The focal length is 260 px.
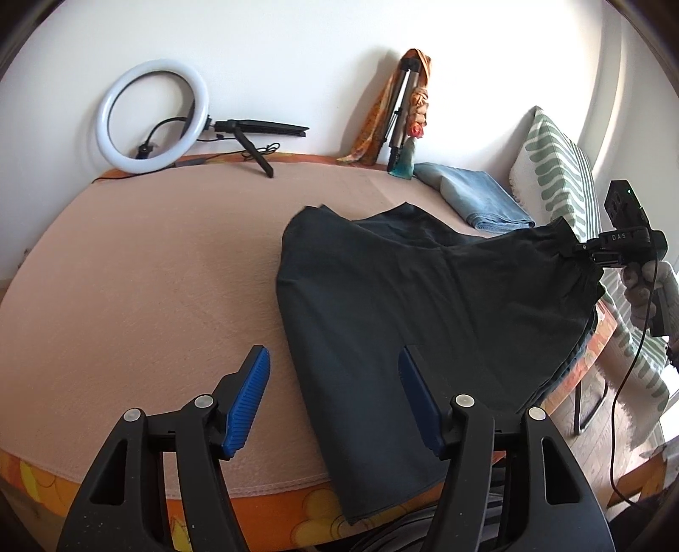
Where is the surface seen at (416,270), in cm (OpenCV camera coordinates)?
(8.1, -1.1, 25.0)

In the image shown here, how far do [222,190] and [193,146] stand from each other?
0.710 ft

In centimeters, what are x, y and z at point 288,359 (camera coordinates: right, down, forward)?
(-3.4, 5.7, 18.3)

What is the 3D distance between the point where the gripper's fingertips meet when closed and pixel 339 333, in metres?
0.057

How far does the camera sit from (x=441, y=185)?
0.527 m

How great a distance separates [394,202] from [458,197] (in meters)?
0.161

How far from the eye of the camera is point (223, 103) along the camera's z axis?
1.379ft

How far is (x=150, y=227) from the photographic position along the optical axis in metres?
0.264

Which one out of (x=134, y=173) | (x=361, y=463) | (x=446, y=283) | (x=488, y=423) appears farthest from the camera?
(x=134, y=173)

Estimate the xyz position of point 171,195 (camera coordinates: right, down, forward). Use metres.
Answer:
(-0.251, -0.131, 0.327)

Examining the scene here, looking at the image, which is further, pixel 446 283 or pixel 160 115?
pixel 160 115

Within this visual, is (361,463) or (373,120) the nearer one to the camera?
(361,463)

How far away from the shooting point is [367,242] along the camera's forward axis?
0.819 feet

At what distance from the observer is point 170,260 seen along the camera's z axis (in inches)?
9.11

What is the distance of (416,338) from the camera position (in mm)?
202

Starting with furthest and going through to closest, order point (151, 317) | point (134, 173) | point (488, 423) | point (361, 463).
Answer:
point (134, 173)
point (151, 317)
point (361, 463)
point (488, 423)

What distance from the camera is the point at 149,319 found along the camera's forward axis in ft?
0.586

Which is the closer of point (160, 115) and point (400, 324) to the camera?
point (400, 324)

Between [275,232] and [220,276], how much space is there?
94mm

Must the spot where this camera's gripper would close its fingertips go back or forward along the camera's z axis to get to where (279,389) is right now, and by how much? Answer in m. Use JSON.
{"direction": "forward", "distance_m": 0.033}

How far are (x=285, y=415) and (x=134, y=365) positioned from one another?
0.404 feet

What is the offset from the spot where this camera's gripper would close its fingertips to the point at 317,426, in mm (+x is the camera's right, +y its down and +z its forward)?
(-10, 52, 9)

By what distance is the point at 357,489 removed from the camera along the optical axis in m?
0.108

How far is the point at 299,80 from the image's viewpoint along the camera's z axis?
43.7 centimetres

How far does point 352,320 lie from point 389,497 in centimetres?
13.0

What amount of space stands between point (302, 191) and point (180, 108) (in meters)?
0.347

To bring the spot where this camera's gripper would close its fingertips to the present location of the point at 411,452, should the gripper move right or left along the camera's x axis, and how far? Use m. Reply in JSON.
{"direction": "right", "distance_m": 0.047}
